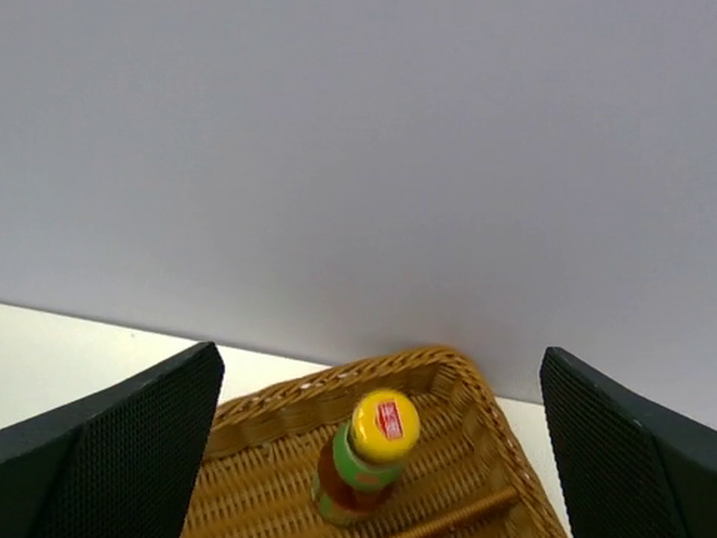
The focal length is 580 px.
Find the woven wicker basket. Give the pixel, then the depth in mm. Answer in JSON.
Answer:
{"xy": [499, 439], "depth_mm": 424}

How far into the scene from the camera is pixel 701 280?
13.78 inches

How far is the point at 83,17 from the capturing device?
0.921 feet

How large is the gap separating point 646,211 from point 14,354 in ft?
1.58

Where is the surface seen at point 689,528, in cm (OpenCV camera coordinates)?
(4.2, 3.3, 6.9)

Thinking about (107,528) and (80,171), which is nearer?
(107,528)

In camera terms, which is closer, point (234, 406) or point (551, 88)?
point (551, 88)

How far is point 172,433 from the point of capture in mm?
123

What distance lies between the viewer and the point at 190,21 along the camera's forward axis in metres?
0.27

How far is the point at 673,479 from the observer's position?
0.242 feet

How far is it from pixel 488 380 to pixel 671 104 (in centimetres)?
29.2

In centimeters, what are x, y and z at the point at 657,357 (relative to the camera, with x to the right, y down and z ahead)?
(22.9, 6.8, 42.6)

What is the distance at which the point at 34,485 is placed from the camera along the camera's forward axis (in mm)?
79

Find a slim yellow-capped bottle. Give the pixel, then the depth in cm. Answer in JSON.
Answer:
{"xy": [362, 457], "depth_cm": 29.0}

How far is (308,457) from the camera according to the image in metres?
0.45

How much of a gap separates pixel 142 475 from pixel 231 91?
230 mm

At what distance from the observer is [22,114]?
337mm

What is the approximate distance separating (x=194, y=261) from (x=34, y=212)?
0.357 ft

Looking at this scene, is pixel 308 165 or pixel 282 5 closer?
pixel 282 5
